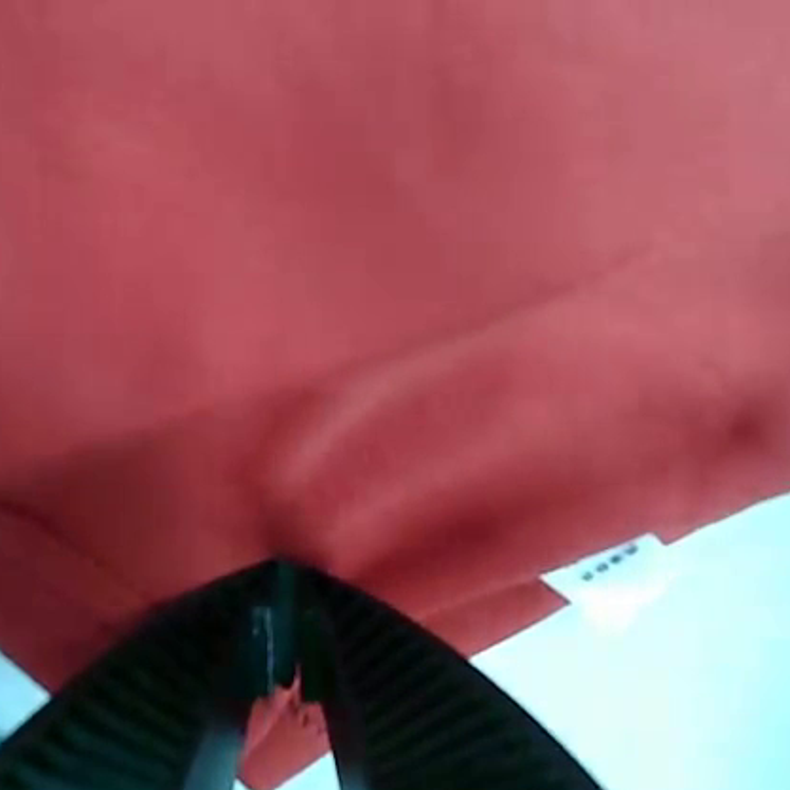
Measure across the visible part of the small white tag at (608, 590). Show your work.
Physical size ~ 1.4 cm
Opposite edges: (574, 604), (669, 567)
Size in the image = sqrt((669 - 574)**2 + (604 - 567)**2) = 102 px
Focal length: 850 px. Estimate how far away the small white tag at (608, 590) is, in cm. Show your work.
Depth = focal length * physical size / size in the image = 850 * 1.4 / 102 = 11.7 cm
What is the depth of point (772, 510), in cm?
11.2
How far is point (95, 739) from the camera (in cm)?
8.8
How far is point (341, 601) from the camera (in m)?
0.12
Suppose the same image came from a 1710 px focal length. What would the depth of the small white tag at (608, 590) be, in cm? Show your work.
Depth = focal length * physical size / size in the image = 1710 * 1.4 / 102 = 23.5 cm
